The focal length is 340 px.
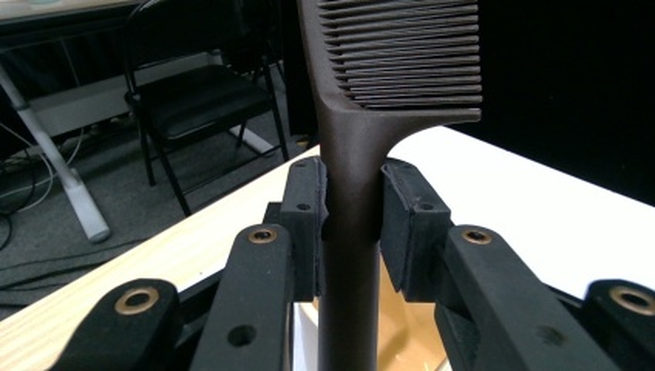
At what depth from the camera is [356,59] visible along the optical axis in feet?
0.32

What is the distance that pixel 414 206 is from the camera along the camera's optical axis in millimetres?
79

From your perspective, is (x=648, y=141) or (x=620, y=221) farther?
(x=648, y=141)

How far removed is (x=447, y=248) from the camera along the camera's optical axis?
0.07m

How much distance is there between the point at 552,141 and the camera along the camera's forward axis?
94.6cm

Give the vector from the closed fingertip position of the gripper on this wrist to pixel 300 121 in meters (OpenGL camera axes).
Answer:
(-0.137, 0.303, -1.458)

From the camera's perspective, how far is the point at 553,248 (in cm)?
33.3

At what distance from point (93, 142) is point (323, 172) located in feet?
6.56

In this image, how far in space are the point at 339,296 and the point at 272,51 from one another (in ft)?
7.61

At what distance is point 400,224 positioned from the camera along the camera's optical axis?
0.08m

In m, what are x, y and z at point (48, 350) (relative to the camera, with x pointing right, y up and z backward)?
(-0.237, -0.139, -0.283)

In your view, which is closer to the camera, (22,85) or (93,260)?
(93,260)

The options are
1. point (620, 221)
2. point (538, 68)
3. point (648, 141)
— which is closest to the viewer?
point (620, 221)

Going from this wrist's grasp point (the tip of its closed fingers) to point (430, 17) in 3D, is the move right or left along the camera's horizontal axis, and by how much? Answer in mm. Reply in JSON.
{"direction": "right", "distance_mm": 18}

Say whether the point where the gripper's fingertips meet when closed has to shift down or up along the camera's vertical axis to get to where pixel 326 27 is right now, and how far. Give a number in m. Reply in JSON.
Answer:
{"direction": "up", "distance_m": 0.048}

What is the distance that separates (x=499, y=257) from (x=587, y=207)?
40.8cm

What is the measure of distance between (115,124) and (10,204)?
59.7 centimetres

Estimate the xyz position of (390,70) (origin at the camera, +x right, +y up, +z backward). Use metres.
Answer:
(0.018, 0.033, -0.095)

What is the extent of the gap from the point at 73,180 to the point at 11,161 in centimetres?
41.8

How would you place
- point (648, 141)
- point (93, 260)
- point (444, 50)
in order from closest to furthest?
point (444, 50) → point (648, 141) → point (93, 260)

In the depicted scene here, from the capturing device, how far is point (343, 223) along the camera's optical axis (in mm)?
99

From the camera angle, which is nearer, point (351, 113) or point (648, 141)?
point (351, 113)

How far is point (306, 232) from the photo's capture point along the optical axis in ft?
0.26

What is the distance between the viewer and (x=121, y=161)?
1586 mm

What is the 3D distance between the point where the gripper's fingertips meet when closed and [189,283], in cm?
26.6

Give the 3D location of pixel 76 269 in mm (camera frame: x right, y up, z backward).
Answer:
(-854, -285, -1130)

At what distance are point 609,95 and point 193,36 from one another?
1.06 meters
